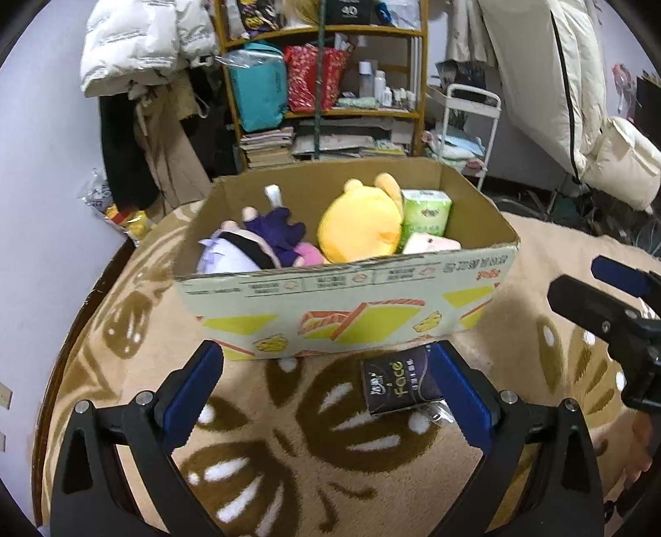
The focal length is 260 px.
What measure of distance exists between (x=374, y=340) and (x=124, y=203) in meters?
0.984

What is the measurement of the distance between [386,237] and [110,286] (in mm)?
1202

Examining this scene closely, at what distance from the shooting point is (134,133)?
0.595m

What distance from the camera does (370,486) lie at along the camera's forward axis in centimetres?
14.5

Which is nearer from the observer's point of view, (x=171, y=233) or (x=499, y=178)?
(x=171, y=233)

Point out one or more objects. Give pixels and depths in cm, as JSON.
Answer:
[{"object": "yellow plush", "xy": [361, 229], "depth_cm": 24.2}, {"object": "purple doll", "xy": [270, 239], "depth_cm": 21.1}, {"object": "pink plush", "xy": [429, 244], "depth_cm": 22.2}, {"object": "cardboard box", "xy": [343, 306], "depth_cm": 16.6}, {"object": "green tissue pack", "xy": [426, 217], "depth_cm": 25.1}]

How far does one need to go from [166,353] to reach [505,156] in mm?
1552

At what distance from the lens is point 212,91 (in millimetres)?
803

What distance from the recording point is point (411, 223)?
0.845ft

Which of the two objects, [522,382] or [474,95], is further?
[474,95]

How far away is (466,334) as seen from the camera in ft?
0.750

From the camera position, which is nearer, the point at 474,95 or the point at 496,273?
the point at 496,273

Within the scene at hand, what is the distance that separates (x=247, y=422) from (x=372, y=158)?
27.3 cm

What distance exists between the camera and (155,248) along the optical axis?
360mm

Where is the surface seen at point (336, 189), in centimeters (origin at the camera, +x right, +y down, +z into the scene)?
(0.6, -8.2, 26.0)

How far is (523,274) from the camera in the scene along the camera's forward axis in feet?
0.905

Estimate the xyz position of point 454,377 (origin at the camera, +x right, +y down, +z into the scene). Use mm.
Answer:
(47, 41, 83)

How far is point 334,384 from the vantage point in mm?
206
